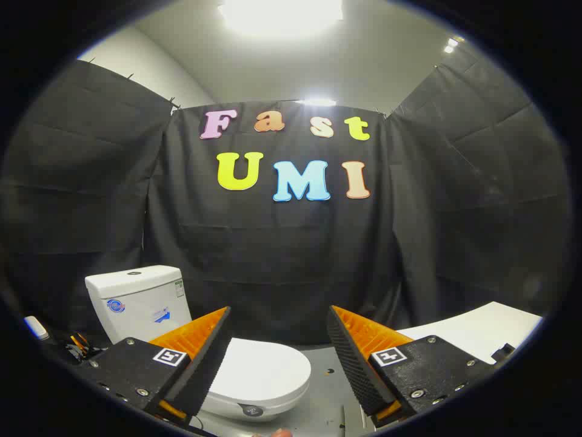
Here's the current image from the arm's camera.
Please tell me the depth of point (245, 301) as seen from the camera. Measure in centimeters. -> I'd estimate 110.7 centimeters.
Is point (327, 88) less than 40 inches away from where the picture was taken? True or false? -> False.
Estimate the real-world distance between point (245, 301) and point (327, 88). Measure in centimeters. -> ~305.6 centimeters
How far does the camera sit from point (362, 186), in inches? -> Its depth is about 49.6 inches.
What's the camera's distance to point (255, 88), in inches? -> It's about 89.1 inches away.
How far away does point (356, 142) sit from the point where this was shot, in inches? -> Point (356, 142) sits about 53.6 inches away.
